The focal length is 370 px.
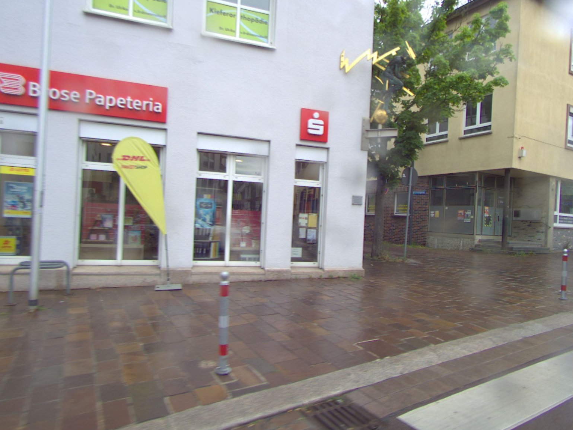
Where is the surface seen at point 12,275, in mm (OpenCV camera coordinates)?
(-4677, 1002, 6065)

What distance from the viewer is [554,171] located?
17.1m

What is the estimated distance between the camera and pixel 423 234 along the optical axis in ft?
61.0

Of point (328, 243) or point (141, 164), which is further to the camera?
point (328, 243)

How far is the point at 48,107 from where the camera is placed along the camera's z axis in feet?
20.7

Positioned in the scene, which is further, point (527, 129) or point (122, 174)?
point (527, 129)

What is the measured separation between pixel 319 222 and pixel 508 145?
11016mm

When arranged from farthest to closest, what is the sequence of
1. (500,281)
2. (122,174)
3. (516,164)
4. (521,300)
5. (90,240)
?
(516,164), (500,281), (90,240), (521,300), (122,174)

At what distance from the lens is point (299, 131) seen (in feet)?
26.1

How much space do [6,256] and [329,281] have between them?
248 inches

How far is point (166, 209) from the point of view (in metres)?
7.06

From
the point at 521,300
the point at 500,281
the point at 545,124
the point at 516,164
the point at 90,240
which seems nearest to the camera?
the point at 521,300

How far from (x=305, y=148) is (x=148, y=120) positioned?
329 centimetres

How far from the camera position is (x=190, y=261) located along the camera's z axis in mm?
7358

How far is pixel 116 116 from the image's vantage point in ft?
22.0

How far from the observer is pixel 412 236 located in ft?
62.8

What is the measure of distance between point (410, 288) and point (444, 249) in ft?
28.8

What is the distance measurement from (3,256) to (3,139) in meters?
2.73

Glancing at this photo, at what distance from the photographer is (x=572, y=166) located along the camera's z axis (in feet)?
58.8

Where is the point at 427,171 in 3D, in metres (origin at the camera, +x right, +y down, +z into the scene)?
(6.93, -2.04, 18.39)

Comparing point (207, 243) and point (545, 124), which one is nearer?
point (207, 243)

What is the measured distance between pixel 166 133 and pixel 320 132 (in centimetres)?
325

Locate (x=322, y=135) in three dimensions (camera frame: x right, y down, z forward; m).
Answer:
(0.78, -1.67, 8.10)
